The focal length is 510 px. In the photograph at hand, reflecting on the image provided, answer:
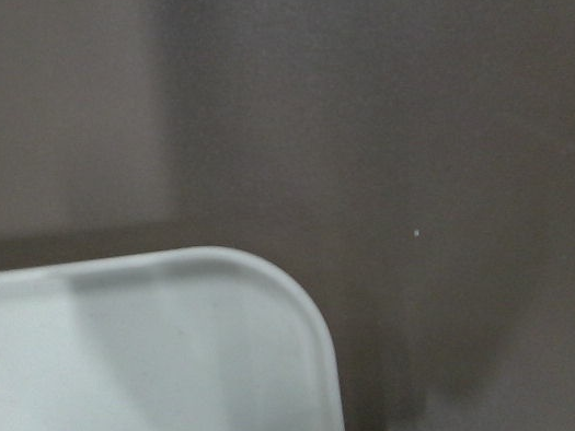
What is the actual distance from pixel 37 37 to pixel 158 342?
97 millimetres

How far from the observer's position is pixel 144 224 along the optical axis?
0.15m

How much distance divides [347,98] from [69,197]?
87mm

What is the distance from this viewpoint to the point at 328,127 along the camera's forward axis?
0.472 ft

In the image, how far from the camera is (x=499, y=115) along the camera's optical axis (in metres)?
0.14

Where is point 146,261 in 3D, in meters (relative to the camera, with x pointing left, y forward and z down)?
(0.042, 0.150, 0.014)

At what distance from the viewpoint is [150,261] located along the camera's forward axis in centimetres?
15.0

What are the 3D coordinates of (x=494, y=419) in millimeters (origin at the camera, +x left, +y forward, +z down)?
(-61, 154, 60)

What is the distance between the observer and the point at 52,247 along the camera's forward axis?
0.15 metres

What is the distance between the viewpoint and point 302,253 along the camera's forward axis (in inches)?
5.87

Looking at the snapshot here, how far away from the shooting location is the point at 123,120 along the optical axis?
0.479ft

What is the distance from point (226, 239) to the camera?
5.88 inches

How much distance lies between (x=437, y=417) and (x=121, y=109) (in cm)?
13.1

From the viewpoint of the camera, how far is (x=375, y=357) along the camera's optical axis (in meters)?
0.15

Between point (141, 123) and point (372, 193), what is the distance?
0.230 feet

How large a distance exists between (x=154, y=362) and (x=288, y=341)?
4.1 centimetres

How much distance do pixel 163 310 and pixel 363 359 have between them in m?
0.06

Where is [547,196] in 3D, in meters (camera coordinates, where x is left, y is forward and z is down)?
(-0.073, 0.144, -0.005)
